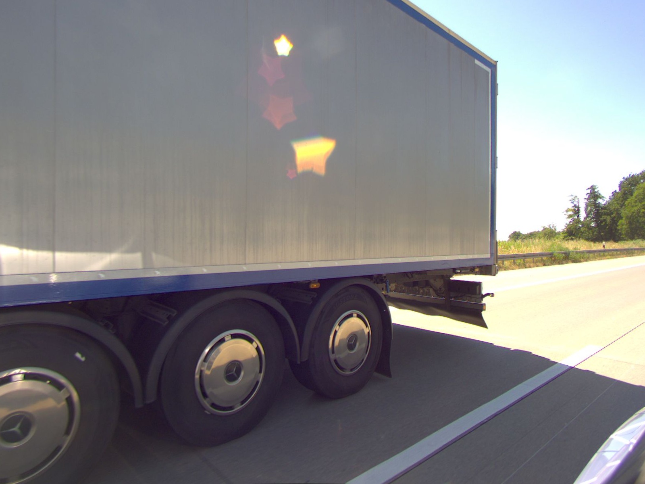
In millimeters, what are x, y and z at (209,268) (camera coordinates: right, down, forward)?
(-746, 167, 2589)

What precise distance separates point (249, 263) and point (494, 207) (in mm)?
4121

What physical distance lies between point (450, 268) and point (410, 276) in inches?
46.3

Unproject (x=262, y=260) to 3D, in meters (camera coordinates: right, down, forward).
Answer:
(-0.43, 0.13, 2.87)

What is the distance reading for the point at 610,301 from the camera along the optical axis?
31.9 ft

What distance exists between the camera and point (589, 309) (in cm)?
859

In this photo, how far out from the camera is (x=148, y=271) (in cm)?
229

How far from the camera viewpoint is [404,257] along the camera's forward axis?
423cm

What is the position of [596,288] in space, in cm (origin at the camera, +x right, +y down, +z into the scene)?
(793, 131, 1205)

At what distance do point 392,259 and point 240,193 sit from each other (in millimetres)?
1760

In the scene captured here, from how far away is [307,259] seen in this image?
321 cm

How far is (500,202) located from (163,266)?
4754mm

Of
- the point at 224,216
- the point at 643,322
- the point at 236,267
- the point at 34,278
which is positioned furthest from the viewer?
the point at 643,322

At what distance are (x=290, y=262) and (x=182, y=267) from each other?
2.91 ft

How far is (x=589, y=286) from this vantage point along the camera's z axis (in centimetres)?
1259

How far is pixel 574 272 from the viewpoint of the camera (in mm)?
18028

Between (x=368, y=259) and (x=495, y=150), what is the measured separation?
3070 mm

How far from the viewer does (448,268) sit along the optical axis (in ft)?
18.6

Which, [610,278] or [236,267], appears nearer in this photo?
[236,267]

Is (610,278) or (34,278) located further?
(610,278)

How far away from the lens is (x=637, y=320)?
298 inches

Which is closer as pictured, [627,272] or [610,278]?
[610,278]

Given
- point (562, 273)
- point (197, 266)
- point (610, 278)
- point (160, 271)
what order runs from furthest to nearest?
point (562, 273) → point (610, 278) → point (197, 266) → point (160, 271)
